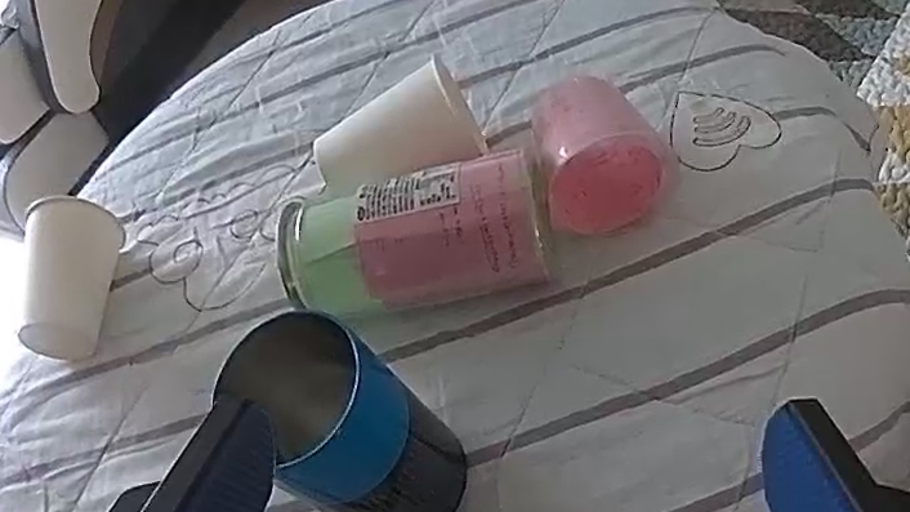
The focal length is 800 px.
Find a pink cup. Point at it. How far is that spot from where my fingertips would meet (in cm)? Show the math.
Where the fingertips would meet: at (520, 426), depth ≈ 12.9 cm
Pink cup: at (603, 157), depth ≈ 38.7 cm
Ahead = object depth - fingertip depth = 38.7 - 12.9 = 25.8 cm
Right of the fingertips ≈ 4.3 cm
Down from the fingertips ≈ -6.0 cm
Total distance = sqrt(ahead^2 + right^2 + down^2) = sqrt(25.8^2 + 4.3^2 + (-6.0)^2) = 26.8 cm
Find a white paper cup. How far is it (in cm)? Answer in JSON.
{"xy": [74, 239], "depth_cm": 44.7}
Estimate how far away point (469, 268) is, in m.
0.380
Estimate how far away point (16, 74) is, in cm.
155.3
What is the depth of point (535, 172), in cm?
39.0
